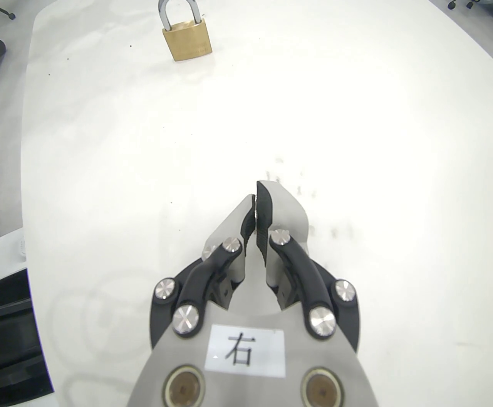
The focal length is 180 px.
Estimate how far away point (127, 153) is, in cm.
17.1
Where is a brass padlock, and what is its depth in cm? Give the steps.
Position in the image: (187, 36)
Endpoints: (162, 32), (205, 22)
Apparent size = √((205 - 162)² + (32 - 22)²) = 44 px
Physical size ≈ 4.5 cm
Distance from the camera = focal length · physical size / apparent size = 180 · 4.5 / 44 = 18.4 cm
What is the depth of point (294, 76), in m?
0.189
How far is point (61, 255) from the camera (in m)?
0.146
